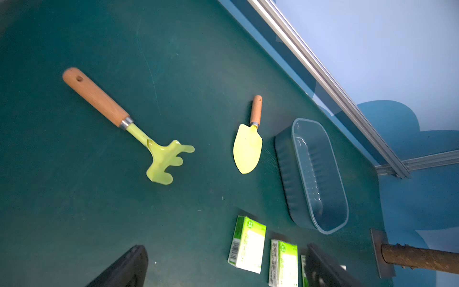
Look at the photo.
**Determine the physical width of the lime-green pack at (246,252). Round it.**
about 5 cm

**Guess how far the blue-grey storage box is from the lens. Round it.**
about 44 cm

